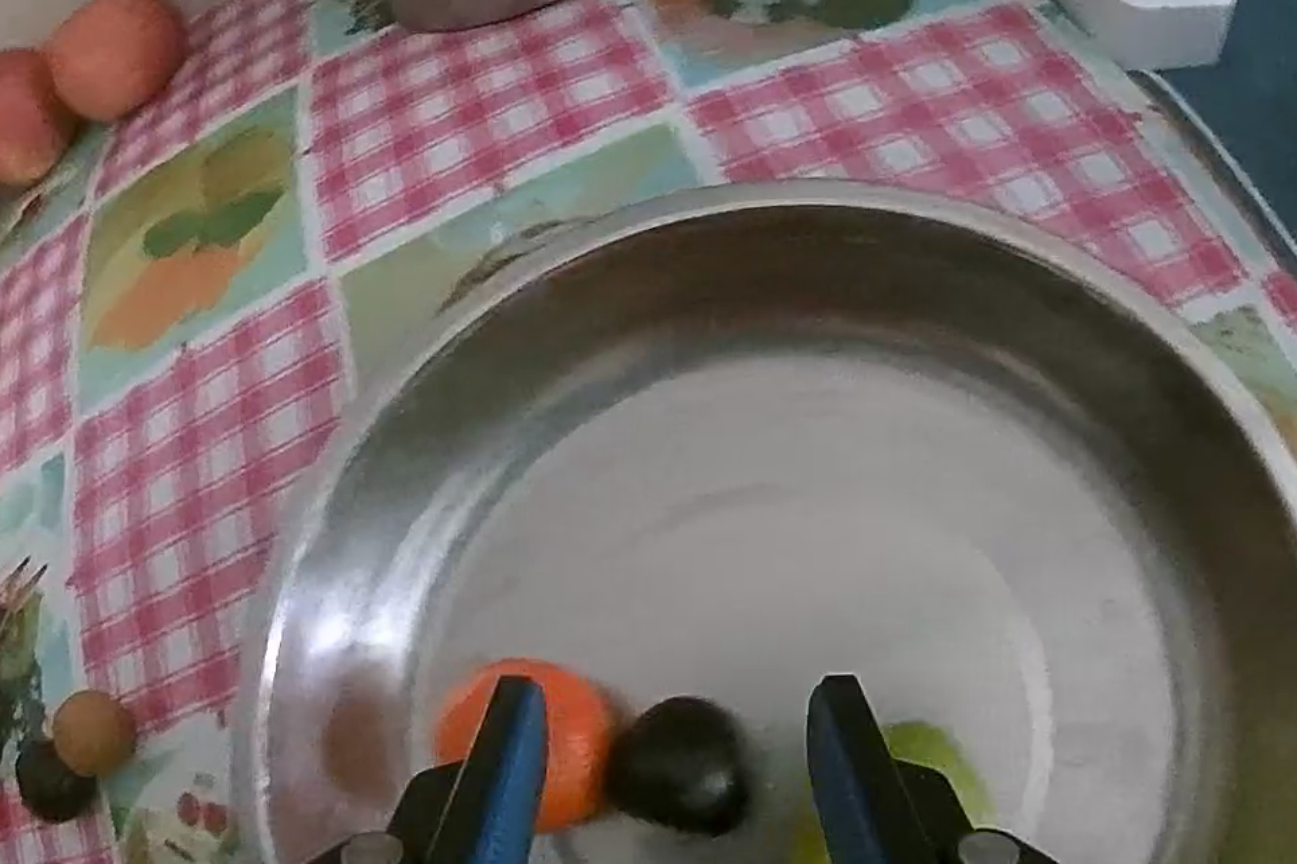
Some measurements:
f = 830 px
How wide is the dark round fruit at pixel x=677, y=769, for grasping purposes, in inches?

About 1.1 inches

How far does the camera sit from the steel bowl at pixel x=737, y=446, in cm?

About 19.0 centimetres

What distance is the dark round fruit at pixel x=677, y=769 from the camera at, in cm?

About 14.8 centimetres

